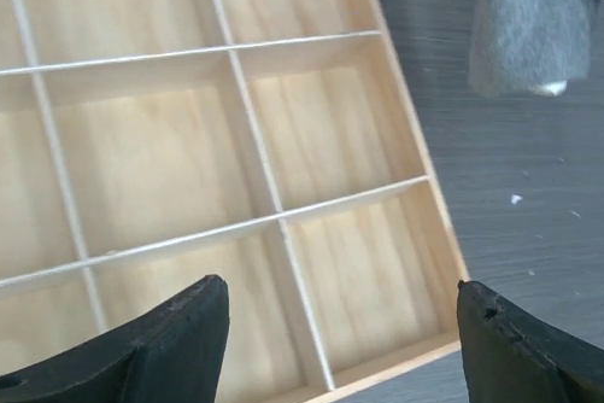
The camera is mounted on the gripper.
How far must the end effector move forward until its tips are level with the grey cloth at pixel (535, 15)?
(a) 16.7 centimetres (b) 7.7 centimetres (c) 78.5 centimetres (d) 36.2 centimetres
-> a
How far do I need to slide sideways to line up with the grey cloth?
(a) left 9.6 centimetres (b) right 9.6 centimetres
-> b
